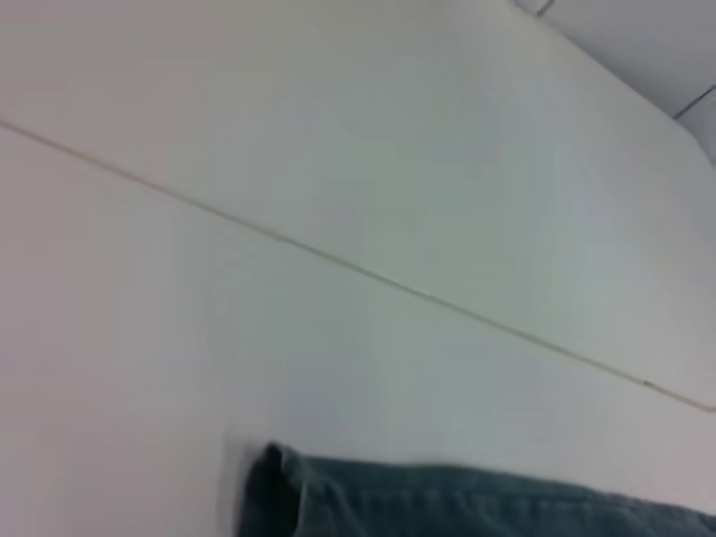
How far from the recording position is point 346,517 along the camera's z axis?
0.28 m

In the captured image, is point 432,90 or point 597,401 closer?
point 597,401

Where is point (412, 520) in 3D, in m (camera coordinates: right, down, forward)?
(0.027, 0.110, 0.302)

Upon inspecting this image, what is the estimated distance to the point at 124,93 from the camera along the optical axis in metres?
0.35

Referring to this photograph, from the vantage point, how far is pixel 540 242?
55.3 cm

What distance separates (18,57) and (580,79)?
750 mm

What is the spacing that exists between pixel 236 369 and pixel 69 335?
0.229ft

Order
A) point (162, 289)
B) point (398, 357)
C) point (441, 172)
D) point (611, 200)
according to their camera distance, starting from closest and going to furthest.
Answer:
1. point (162, 289)
2. point (398, 357)
3. point (441, 172)
4. point (611, 200)

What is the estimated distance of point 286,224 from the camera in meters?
0.37

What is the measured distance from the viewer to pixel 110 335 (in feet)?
0.88

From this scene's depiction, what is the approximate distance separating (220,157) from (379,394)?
0.501ft

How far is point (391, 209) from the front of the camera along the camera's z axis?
44.4cm

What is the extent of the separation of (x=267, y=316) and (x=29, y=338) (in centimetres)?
10.8

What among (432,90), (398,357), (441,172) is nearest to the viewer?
(398,357)

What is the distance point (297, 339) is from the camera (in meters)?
0.33

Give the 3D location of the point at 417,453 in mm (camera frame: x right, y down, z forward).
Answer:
(33, 89, 334)

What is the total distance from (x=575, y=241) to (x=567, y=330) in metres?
0.13

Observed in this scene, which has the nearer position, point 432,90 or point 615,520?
point 615,520

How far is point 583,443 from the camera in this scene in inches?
16.79

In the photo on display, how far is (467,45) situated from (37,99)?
1.640 ft

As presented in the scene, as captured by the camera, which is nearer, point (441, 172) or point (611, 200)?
point (441, 172)

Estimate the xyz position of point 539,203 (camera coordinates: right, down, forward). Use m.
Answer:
(0.165, -0.060, 0.597)

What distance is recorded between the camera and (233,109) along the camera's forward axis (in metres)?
0.40
